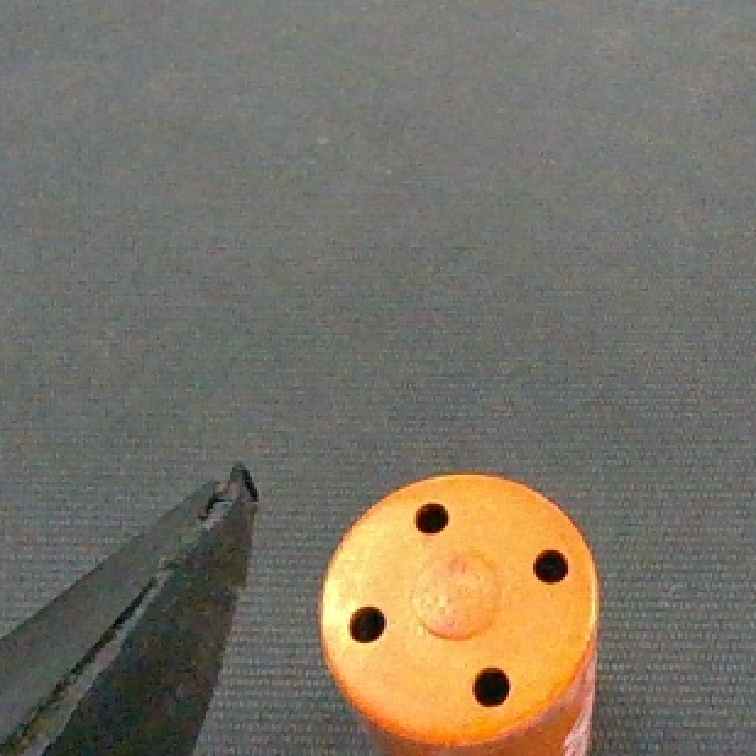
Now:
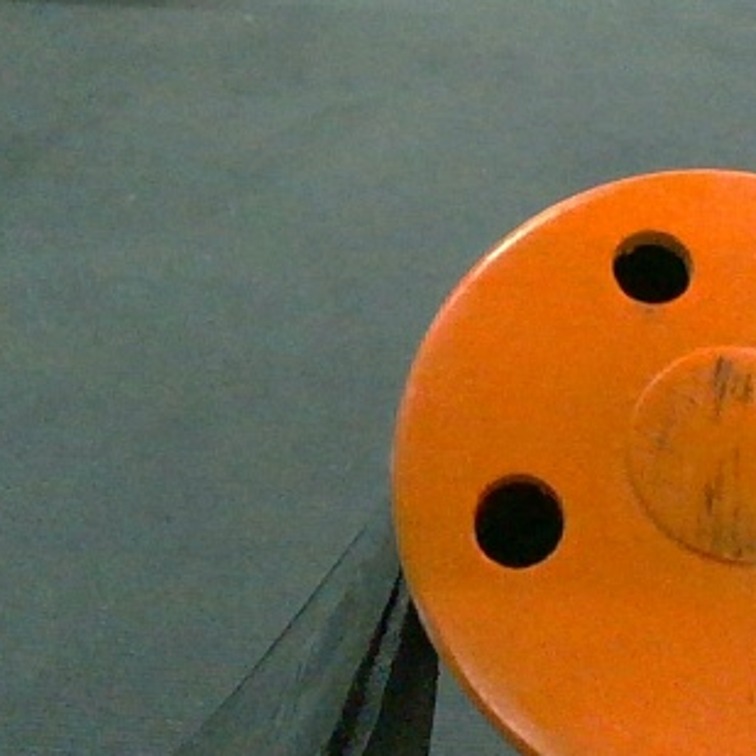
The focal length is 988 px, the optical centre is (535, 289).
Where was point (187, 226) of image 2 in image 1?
[129, 28]
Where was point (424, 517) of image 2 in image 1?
moved
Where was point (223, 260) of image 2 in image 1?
[192, 88]
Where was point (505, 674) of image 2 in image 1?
moved
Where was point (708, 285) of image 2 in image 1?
moved
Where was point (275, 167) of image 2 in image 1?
out of view
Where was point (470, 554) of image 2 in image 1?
moved
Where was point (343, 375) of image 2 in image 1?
[416, 309]
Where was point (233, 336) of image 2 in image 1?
[218, 239]
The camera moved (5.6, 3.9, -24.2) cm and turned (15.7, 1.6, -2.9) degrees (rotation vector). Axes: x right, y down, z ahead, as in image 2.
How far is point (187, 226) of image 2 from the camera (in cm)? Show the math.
Same point in image 1: (129, 28)
Lens distortion: small
Corrected for the turn = (129, 28) rotated by (-15.7, -1.6, 2.9) degrees = (118, 283)
Disparity in x = 118 - 187 = -69 px
Pixels from centre = 118 - 535 = -417 px
Depth = (focal length · move right - pixels from centre · move ahead) / disparity = (988 · 5.6 - (-417) · (-24.2)) / (-69) = (5532.8 - 10091.4) / (-69) = -4558.6 / (-69) = 66.1 cm
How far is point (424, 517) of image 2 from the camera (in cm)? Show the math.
Same point in image 1: it moved, so can't triangulate
Estimated depth ≈ 6.9 cm
